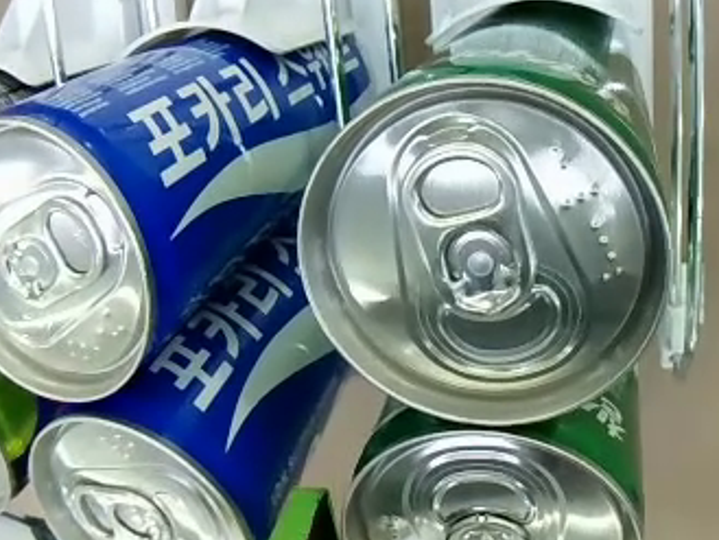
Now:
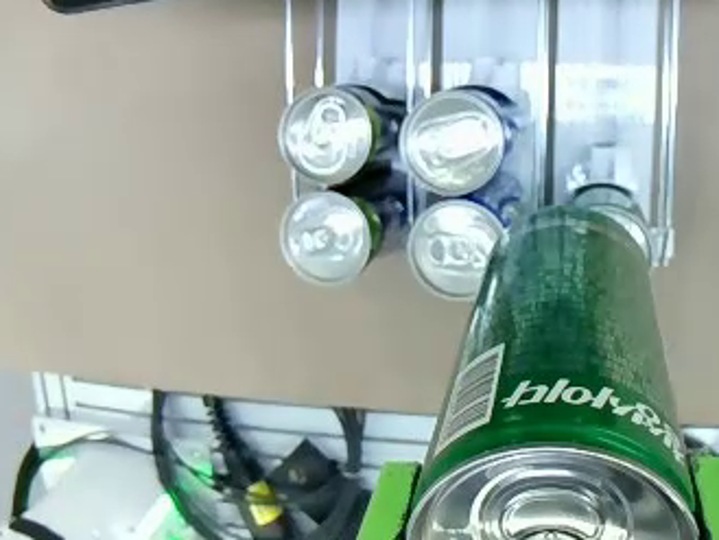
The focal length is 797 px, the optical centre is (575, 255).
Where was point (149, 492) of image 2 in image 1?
out of view
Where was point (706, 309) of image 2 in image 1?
out of view
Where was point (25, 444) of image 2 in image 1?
out of view
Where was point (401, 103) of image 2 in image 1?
hidden
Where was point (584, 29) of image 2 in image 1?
out of view
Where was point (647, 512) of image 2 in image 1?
moved
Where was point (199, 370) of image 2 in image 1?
out of view
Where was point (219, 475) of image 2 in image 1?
out of view
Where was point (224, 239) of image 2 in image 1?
out of view
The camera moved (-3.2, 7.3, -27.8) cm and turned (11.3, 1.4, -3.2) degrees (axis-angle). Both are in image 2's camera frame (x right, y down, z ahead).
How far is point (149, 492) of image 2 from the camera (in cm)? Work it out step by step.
In image 1: out of view, so can't triangulate
Depth ≈ 70.7 cm
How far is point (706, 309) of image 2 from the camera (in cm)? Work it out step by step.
In image 1: out of view, so can't triangulate
Depth ≈ 54.3 cm
